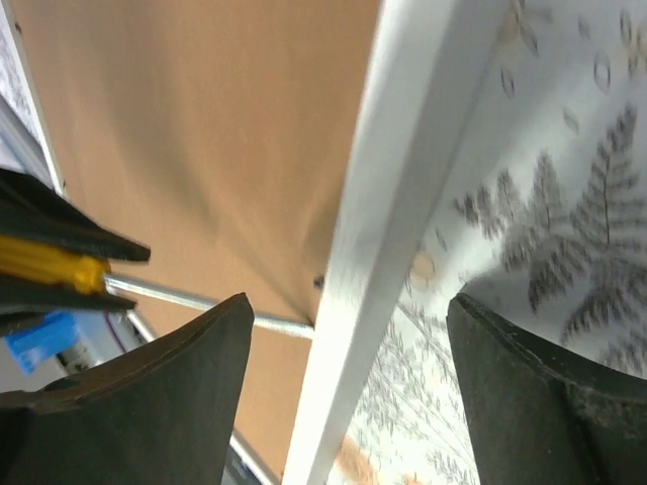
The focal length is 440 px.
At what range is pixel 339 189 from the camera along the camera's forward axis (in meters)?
0.145

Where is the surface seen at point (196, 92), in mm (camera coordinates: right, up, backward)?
(-52, 62, -183)

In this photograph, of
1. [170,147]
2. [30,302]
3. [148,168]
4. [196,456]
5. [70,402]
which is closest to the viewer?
[70,402]

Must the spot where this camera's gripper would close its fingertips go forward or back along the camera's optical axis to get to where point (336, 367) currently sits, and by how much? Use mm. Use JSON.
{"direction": "forward", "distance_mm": 32}

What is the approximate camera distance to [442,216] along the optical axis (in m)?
0.139

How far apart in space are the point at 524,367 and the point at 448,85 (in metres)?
0.074

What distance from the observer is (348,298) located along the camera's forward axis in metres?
0.160

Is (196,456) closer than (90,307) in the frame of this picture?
Yes

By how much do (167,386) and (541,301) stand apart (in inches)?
4.03

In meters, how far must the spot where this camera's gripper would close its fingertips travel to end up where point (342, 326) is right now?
0.023

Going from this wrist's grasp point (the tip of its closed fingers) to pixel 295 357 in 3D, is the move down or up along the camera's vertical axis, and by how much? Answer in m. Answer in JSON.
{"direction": "down", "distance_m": 0.039}

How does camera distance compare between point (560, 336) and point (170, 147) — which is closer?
point (560, 336)

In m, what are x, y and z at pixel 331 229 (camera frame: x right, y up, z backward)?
(0.003, 0.004, -0.157)

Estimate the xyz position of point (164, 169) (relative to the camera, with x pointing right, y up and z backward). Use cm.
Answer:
(-8.2, 3.8, -23.3)

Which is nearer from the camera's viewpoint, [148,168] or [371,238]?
[371,238]

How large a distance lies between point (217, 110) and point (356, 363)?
119 millimetres

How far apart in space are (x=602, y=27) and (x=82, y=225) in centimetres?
20.3

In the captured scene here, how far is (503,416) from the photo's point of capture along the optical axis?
9.1 cm

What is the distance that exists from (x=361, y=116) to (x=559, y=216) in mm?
60

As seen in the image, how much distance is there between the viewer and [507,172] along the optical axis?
11.6 cm

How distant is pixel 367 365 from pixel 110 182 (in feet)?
0.702

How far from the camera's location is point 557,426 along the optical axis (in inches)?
2.61

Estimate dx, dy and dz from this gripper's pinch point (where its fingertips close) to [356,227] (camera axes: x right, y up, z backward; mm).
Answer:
(2, 25, 7)

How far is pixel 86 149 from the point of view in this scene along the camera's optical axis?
12.17 inches

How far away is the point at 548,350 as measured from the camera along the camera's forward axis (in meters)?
0.088

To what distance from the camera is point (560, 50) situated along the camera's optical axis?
0.096 metres

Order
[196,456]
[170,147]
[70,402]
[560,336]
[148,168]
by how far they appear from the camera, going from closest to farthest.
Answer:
[70,402] → [196,456] → [560,336] → [170,147] → [148,168]
